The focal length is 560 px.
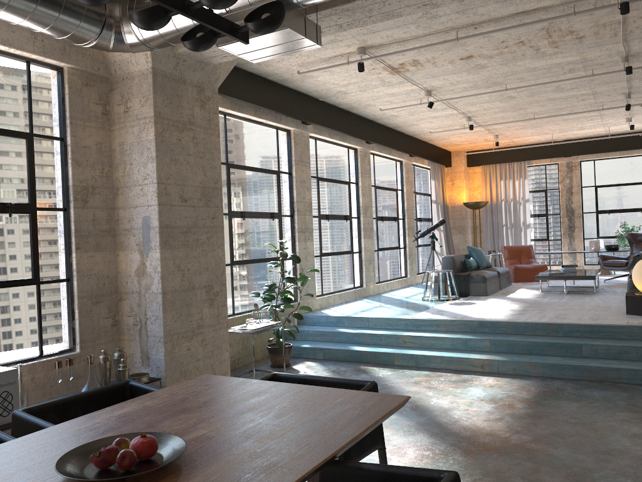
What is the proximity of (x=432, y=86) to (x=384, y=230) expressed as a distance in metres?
3.75

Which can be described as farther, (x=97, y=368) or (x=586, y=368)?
(x=586, y=368)

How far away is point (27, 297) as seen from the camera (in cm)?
461

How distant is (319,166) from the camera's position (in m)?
8.94

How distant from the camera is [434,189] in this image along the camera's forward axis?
1338cm

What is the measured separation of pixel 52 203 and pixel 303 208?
13.4 feet

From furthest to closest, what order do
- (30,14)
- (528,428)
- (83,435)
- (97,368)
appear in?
(97,368) > (528,428) > (30,14) > (83,435)

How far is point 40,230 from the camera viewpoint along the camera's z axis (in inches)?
186

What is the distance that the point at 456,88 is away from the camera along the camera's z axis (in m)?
8.17

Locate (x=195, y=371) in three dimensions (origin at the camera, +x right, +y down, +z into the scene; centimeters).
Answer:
(-121, 127, 539)

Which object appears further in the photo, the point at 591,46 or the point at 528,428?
the point at 591,46

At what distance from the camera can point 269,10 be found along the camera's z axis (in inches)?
103

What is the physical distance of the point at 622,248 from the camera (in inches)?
514

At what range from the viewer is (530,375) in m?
5.82

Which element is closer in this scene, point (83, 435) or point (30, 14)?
point (83, 435)

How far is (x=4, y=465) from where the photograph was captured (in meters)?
2.01

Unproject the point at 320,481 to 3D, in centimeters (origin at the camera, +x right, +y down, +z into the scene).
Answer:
(0, 90, 208)

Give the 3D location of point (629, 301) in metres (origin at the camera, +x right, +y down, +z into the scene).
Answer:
(3.70, 0.72, 6.66)

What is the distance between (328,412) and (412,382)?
3509 millimetres

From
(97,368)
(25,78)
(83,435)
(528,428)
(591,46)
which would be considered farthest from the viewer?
(591,46)

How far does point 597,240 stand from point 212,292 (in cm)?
1001

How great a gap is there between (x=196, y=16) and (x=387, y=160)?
30.3 feet

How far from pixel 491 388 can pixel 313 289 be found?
363 cm
